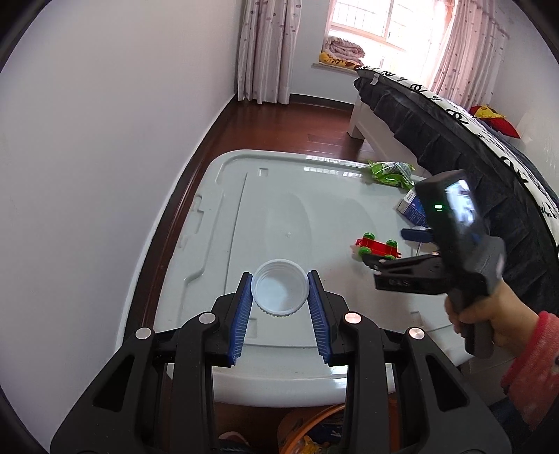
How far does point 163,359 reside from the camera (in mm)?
61

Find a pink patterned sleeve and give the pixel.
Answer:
[535,363]

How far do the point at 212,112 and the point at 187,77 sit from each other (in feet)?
1.567

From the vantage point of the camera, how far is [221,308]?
87 mm

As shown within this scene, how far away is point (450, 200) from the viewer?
0.452 feet

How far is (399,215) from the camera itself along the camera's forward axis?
0.372 m

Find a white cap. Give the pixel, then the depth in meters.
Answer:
(280, 292), 0.119 meters

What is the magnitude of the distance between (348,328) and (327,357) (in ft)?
0.045

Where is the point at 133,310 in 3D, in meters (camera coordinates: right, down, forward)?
(-0.402, 0.227, 0.448)

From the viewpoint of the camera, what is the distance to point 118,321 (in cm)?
38.8

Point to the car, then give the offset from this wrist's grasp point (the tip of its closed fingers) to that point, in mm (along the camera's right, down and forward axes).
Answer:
(377, 246), offset (145, -5, 166)

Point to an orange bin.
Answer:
(314, 423)

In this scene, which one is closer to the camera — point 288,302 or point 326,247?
point 288,302

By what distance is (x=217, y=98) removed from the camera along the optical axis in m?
1.127

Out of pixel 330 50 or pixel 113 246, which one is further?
pixel 330 50

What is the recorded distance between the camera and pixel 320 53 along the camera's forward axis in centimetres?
143.3

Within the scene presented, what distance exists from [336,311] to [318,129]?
1.568 meters

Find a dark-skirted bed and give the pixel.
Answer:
(454,140)

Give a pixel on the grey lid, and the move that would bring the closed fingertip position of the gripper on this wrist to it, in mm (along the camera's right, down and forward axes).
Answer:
(245, 217), offset (-55, -50, 194)

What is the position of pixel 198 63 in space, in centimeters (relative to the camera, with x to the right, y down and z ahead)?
(-37.0, -73.7, 70.2)

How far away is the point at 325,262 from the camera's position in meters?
0.287

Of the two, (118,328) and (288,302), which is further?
(118,328)

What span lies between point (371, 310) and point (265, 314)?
5.30 inches
